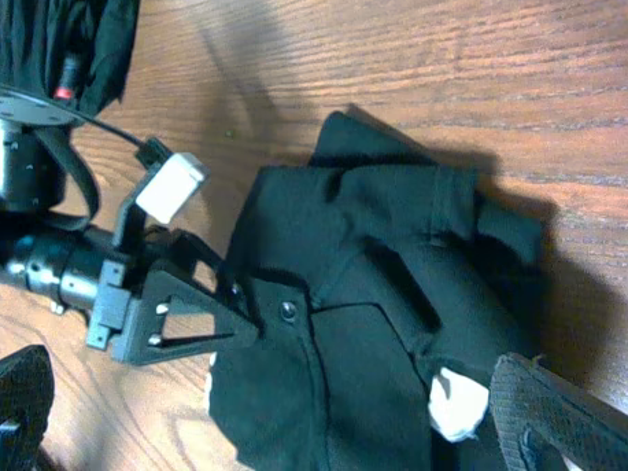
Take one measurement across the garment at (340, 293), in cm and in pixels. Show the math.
Actual size ≈ 19.4 cm
Opposite edges: (220, 283), (529, 311)
Apparent size = √((529 − 220)² + (311 − 283)²) = 310 px
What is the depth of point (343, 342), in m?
0.259
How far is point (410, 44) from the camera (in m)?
0.279
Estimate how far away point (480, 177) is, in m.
0.243
